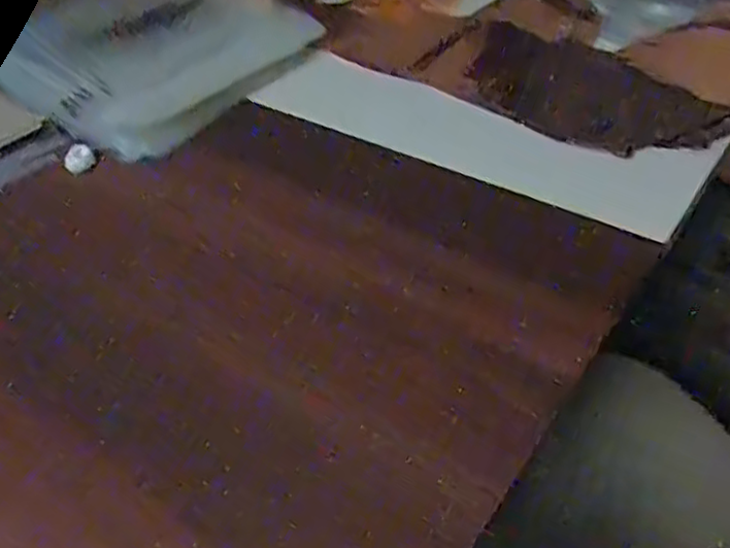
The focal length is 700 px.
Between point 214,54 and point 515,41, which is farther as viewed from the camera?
point 214,54

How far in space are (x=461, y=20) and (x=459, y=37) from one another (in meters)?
0.018

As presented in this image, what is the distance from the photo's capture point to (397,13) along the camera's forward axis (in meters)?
0.711

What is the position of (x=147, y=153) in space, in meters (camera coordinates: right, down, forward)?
(-0.162, -0.090, 0.521)

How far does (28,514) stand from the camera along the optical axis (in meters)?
0.317

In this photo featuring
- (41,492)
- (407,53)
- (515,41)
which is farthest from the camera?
(407,53)

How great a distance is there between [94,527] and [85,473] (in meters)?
0.027

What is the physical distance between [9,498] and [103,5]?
23.37 inches

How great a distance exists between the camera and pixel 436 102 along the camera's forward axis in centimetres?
59.1

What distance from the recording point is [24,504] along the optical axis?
32.0 cm

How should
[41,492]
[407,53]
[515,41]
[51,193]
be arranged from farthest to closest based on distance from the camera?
[407,53] → [515,41] → [51,193] → [41,492]

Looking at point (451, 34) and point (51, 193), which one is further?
point (451, 34)

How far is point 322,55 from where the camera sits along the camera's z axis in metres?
0.640

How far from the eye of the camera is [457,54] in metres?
0.717

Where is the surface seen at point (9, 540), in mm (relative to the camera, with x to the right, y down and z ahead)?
(-157, 118, 309)

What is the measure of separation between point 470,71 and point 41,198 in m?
0.437

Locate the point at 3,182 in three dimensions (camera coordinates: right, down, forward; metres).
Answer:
(-0.264, -0.067, 0.510)

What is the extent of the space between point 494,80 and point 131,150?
37.9cm

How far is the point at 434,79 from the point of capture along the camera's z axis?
0.743m

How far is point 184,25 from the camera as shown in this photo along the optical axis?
2.445 feet

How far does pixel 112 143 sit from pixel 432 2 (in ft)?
1.143

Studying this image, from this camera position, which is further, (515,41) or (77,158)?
(515,41)

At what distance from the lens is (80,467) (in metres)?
0.335
